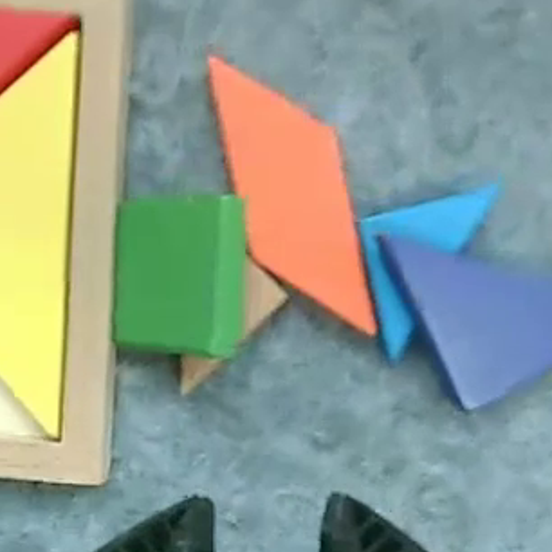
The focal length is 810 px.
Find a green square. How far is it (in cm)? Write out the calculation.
Pixel: (183, 271)
Opposite edges: (179, 351), (183, 194)
Size in the image = sqrt((183 - 179)**2 + (351 - 194)**2) = 157 px
Actual size ~ 3.6 cm
Depth = focal length * actual size / size in the image = 810 * 3.6 / 157 = 18.6 cm
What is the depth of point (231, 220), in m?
0.181
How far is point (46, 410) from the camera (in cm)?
19.7
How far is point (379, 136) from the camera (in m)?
0.201
